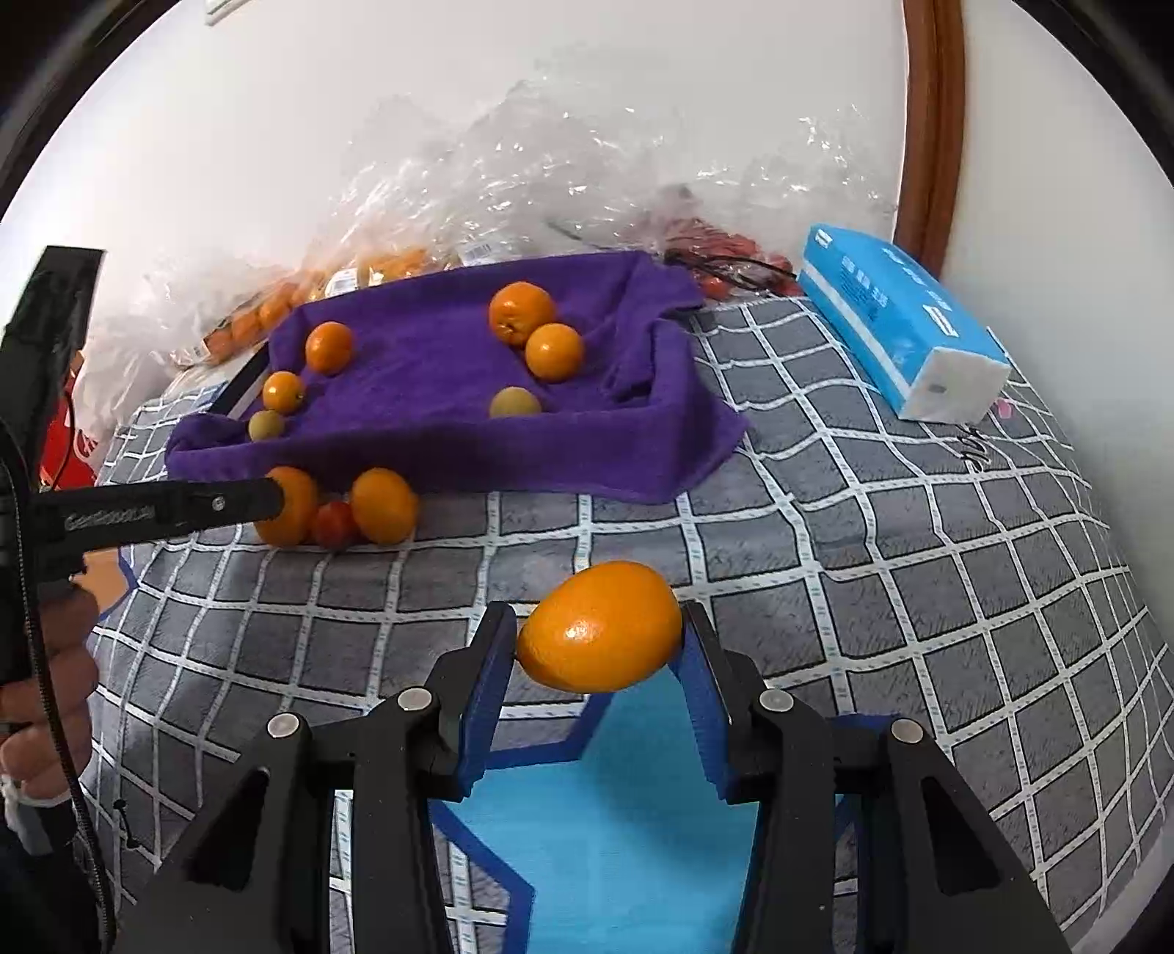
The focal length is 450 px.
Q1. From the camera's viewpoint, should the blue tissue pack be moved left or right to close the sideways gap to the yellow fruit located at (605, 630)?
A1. Left

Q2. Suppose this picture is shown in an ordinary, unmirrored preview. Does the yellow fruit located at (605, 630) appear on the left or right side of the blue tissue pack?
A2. Left

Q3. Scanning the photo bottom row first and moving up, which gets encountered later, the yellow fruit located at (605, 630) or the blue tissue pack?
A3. The blue tissue pack

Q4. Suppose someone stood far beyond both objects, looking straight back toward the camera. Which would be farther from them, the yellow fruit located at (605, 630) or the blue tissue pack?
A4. The yellow fruit

